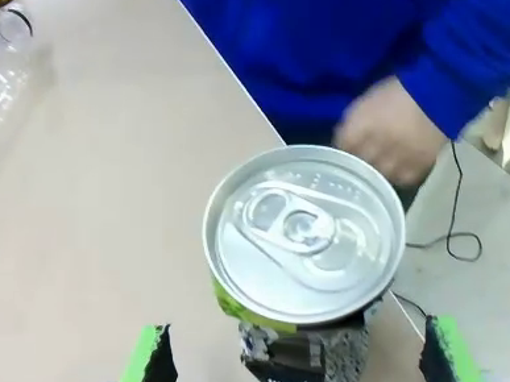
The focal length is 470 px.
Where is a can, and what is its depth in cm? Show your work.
Position in the image: (305, 224)
Endpoints: (204, 236), (379, 296)
Size in pixels = sqrt((379 - 204)**2 + (296 - 236)**2) = 185 px
True size ~ 4.6 cm
Distance = focal length * true size / size in pixels = 470 * 4.6 / 185 = 11.7 cm
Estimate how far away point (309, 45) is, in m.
0.420
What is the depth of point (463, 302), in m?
1.115
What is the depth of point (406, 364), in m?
0.200
